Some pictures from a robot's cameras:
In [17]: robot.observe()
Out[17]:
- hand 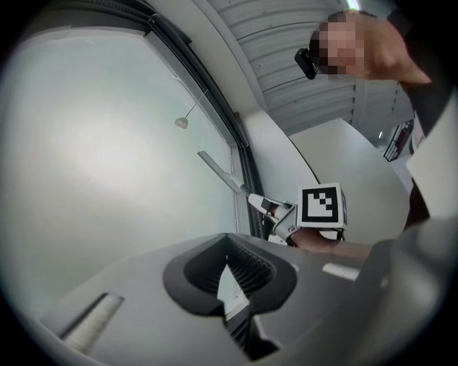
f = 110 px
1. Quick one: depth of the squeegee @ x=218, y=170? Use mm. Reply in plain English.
321mm from the camera.
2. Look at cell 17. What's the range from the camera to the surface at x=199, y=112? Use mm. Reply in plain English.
406mm from the camera.
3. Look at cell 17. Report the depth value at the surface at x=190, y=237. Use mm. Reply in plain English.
That's 184mm.
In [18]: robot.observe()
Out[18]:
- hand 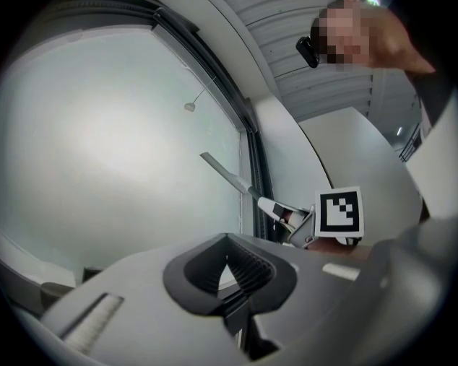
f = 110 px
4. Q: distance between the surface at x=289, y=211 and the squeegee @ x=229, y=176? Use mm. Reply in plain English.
That's roughly 192mm.
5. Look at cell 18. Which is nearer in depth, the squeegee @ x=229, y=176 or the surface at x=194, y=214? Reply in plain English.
The surface at x=194, y=214, it seems.
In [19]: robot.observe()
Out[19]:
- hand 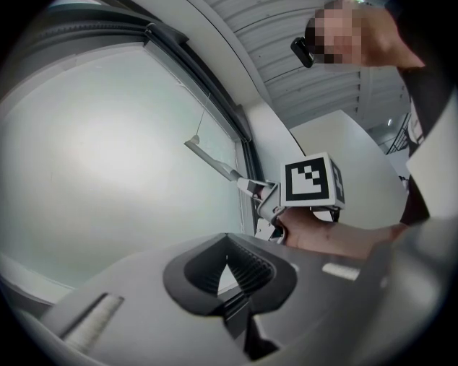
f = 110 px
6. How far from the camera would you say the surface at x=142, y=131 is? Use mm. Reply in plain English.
182mm from the camera.
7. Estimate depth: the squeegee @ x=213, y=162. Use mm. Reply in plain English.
I'd say 320mm.
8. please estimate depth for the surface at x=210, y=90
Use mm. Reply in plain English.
The camera is 391mm from the surface at x=210, y=90.
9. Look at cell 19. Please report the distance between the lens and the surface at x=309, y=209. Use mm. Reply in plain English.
It's roughly 137mm from the lens.
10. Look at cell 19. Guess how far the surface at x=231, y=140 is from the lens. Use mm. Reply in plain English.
Roughly 654mm from the viewpoint.
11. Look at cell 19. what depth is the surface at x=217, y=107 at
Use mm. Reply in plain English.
Its depth is about 462mm.
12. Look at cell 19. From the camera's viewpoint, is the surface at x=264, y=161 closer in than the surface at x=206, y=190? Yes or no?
No.
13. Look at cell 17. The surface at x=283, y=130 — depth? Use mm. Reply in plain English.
It's roughly 1574mm from the lens.
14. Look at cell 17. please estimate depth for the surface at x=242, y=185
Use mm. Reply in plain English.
Maybe 295mm.
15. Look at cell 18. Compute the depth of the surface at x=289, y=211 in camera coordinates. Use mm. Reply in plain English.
That's 160mm.
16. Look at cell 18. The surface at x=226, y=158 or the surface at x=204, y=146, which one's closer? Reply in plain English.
Looks like the surface at x=204, y=146.
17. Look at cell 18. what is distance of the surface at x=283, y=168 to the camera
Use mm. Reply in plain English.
The camera is 480mm from the surface at x=283, y=168.
